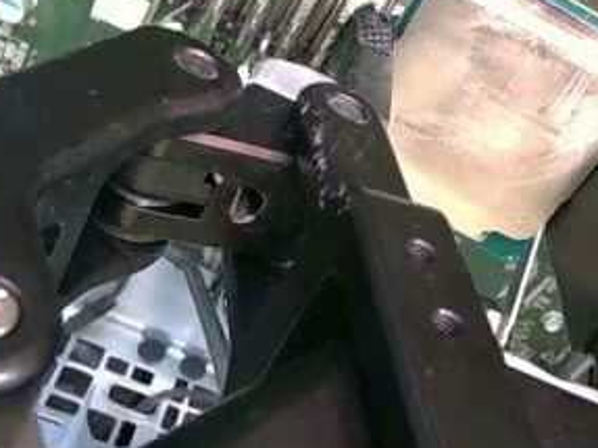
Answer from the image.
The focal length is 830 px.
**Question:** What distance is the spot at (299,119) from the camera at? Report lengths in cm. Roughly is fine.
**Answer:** ~11 centimetres

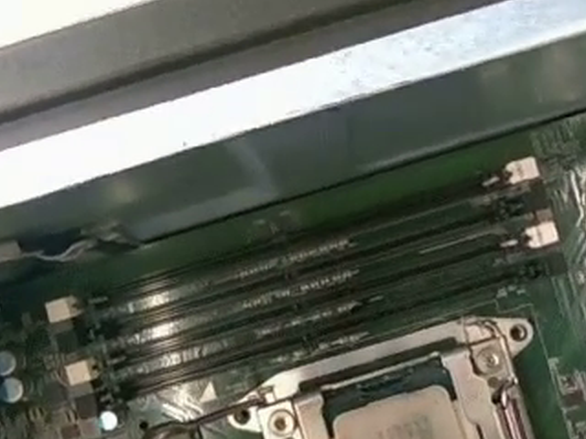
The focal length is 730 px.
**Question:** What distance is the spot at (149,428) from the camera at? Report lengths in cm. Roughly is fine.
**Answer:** ~24 centimetres

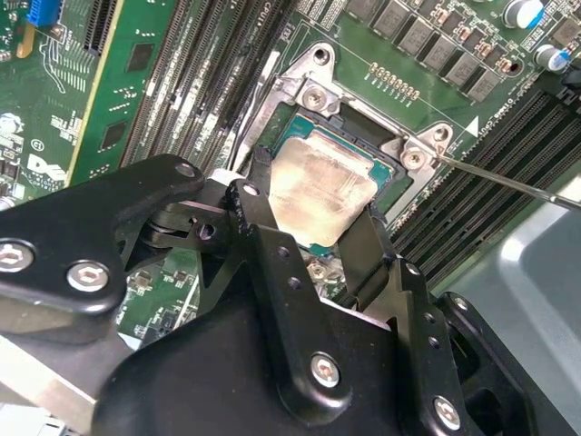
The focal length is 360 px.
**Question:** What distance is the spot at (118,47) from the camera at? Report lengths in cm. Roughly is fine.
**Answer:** ~10 centimetres

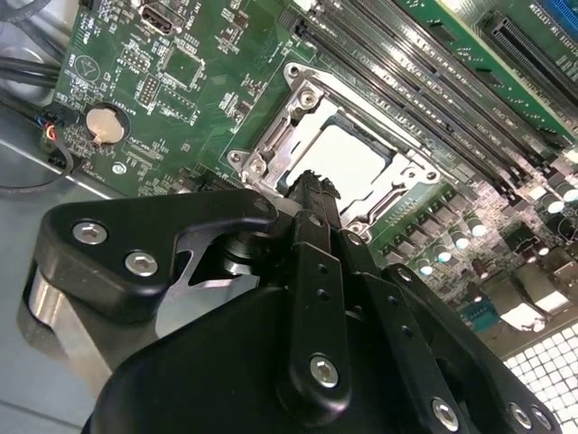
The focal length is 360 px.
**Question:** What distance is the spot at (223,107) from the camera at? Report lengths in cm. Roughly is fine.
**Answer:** ~18 centimetres

